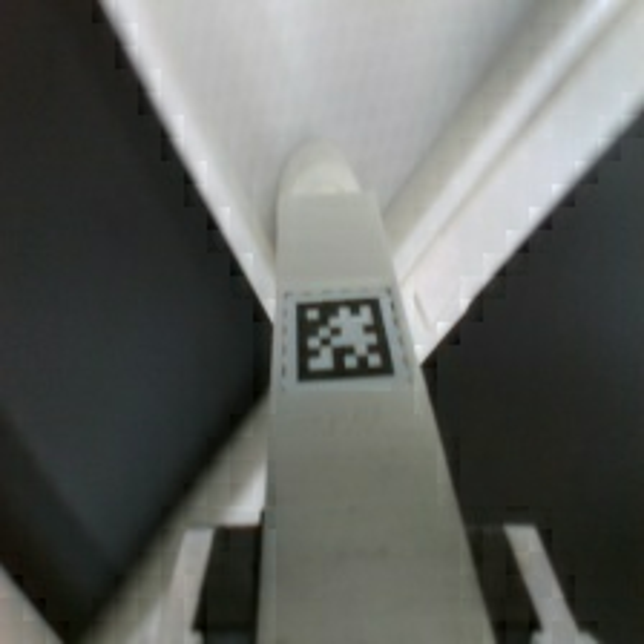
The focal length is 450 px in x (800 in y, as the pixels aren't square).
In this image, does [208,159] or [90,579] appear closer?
[208,159]

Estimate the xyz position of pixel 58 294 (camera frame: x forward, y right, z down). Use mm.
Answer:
(179, -105, -5)

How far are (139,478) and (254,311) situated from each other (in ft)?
0.221

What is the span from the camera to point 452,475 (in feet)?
0.745

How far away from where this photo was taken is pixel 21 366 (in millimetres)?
184

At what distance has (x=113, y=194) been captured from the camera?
17.4 centimetres

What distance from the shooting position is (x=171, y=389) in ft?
0.639

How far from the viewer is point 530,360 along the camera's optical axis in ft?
0.718

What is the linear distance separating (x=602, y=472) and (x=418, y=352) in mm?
133

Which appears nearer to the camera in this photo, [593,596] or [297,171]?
[297,171]

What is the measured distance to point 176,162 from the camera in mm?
174

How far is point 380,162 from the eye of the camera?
18.4 cm

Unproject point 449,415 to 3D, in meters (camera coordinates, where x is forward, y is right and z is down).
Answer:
(0.218, 0.059, 0.027)

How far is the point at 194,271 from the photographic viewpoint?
7.28 inches

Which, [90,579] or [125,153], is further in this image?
[90,579]

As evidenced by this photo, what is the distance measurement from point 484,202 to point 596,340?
0.314 ft

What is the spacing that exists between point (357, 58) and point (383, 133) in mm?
20

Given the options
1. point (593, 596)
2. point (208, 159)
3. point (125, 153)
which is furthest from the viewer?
point (593, 596)

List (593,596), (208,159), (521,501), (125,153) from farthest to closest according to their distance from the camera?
(593,596) → (521,501) → (125,153) → (208,159)

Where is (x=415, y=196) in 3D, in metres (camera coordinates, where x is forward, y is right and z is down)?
(0.178, 0.035, -0.026)

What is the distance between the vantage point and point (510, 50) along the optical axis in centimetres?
18.1

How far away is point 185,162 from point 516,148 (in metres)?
0.123

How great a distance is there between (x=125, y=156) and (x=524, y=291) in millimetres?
173
